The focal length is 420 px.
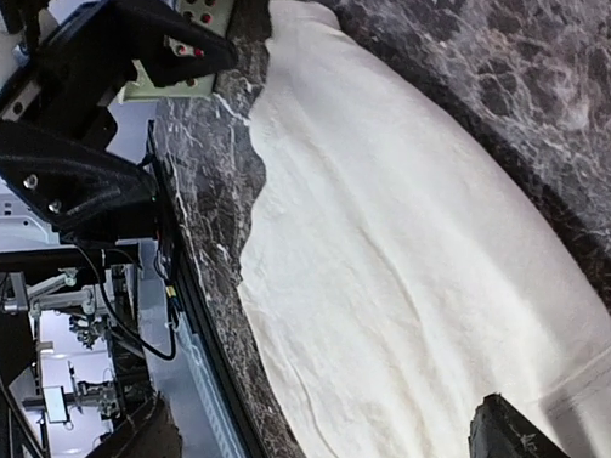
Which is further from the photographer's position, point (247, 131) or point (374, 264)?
point (247, 131)

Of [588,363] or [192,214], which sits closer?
[588,363]

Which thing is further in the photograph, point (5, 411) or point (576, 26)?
point (5, 411)

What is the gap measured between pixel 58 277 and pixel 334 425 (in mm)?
1361

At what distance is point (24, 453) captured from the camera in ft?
12.23

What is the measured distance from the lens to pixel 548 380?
0.291ft

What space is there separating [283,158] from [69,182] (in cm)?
11.1

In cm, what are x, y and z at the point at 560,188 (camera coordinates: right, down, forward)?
(7.0, -1.1, 10.0)

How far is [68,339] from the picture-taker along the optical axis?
3.52m

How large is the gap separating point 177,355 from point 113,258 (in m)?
0.37

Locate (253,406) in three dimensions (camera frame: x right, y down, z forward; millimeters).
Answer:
(-42, 141, 310)

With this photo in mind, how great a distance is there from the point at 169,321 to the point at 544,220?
0.53m

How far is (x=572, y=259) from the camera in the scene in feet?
0.30

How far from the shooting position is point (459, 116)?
0.425 ft

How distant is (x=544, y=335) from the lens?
0.296ft

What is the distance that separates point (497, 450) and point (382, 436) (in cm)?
9.3

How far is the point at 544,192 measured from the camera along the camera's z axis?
0.342 feet

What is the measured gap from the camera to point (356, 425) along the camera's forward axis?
0.563ft

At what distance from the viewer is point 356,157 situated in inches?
6.32

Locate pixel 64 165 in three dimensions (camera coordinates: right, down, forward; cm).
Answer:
(-10.0, -2.6, 15.2)

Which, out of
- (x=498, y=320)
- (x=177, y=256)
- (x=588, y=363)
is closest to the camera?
(x=588, y=363)

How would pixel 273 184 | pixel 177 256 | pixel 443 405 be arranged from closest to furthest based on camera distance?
1. pixel 443 405
2. pixel 273 184
3. pixel 177 256

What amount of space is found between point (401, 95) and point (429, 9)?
38mm
